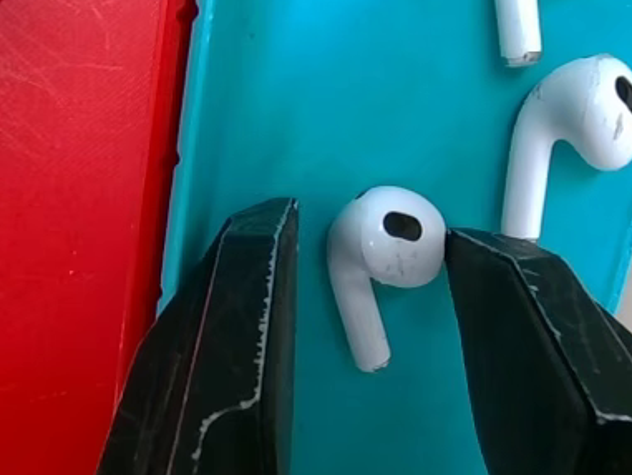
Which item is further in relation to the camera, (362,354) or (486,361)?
(362,354)

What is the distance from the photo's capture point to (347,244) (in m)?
0.102

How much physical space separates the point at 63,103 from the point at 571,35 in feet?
0.277

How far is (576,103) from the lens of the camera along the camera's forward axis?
99 millimetres

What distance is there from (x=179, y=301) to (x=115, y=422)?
0.016m

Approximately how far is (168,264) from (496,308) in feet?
0.138

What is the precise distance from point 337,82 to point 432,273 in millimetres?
34

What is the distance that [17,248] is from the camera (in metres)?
0.109

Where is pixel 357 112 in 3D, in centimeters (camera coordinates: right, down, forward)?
(0.7, -2.1, 10.7)

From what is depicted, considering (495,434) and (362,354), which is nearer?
(495,434)

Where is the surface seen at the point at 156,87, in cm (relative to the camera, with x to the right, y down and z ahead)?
(-2.1, -2.0, 8.5)

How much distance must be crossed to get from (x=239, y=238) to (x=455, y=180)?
0.049m

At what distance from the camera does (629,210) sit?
0.379ft

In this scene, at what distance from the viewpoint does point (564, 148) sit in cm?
11.1

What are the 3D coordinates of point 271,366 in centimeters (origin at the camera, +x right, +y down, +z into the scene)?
(-0.4, 1.2, 6.4)

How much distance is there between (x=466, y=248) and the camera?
0.090 metres

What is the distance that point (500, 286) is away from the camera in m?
0.080

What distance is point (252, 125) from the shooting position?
104 mm

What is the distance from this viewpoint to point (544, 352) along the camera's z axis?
0.068m

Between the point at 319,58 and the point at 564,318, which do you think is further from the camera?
the point at 319,58
